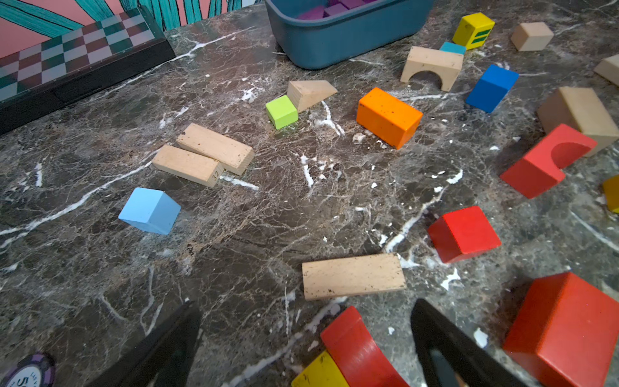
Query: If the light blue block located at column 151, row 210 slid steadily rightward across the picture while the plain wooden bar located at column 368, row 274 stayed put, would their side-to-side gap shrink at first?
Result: yes
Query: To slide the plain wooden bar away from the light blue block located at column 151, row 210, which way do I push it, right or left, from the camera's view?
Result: right
